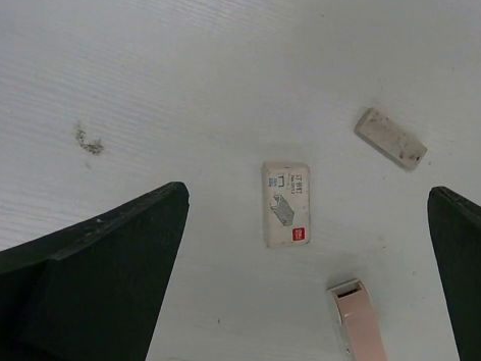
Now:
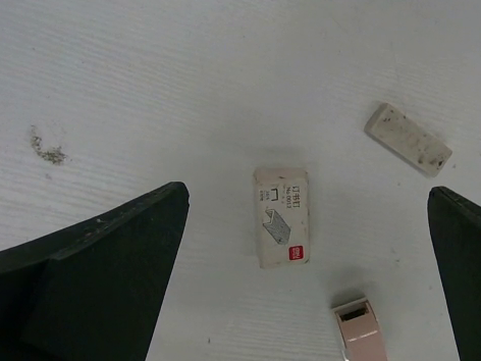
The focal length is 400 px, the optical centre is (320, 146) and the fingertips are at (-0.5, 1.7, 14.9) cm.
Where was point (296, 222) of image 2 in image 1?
[299, 207]
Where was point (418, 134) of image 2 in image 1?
[398, 133]
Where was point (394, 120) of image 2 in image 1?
[379, 121]
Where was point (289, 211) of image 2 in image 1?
[293, 197]
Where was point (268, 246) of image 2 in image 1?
[275, 227]
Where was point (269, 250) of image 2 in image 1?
[275, 231]
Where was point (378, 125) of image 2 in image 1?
[366, 125]
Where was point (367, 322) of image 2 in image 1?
[360, 299]
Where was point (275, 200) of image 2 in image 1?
[281, 186]
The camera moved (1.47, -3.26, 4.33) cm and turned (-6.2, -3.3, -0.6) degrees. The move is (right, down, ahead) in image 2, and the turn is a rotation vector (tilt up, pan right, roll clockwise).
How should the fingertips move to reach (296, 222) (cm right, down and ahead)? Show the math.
Same point in image 1: (299, 207)
Lens distortion: small
With the camera's turn undone = (299, 207) rotated by (6.2, 3.3, 0.6) degrees = (322, 163)
Shift in y = 163 - 222 = -59 px
Pixels from centre = 163 - 146 = 17 px
Depth = (focal length * move down - pixels from centre * move ahead) / shift = (400 * (-3.26) - 17 * 4.33) / (-59) = (-1304 - 73.61) / (-59) = -1377.61 / (-59) = 23.3 cm
Right of the camera = (x - centre x) * depth / focal length = (296 - 320) * 23.3 / 400 = -1.4 cm
Down from the camera = (y - centre y) * depth / focal length = (222 - 146) * 23.3 / 400 = 4.4 cm
Offset = (right, down, depth) - fingertips = (-1.4, 4.4, 23.3) - (-0.5, 1.7, 14.9) = (-0.9, 2.7, 8.4) cm
Between the fingers? no
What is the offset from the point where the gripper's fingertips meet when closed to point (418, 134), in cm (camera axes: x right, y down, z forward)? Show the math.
Same point in image 1: (398, 133)
Lens distortion: small
With the camera's turn undone = (398, 133) rotated by (6.2, 3.3, 0.6) degrees = (423, 90)
Shift in y = 90 - 134 = -44 px
Pixels from centre = 90 - 146 = -56 px
Depth = (focal length * move down - pixels from centre * move ahead) / shift = (400 * (-3.26) - (-56) * 4.33) / (-44) = (-1304 - (-242.48)) / (-44) = -1061.52 / (-44) = 24.1 cm
Right of the camera = (x - centre x) * depth / focal length = (418 - 320) * 24.1 / 400 = 5.9 cm
Down from the camera = (y - centre y) * depth / focal length = (134 - 146) * 24.1 / 400 = -0.7 cm
Offset = (right, down, depth) - fingertips = (5.9, -0.7, 24.1) - (-0.5, 1.7, 14.9) = (6.4, -2.4, 9.2) cm
Between the fingers? no
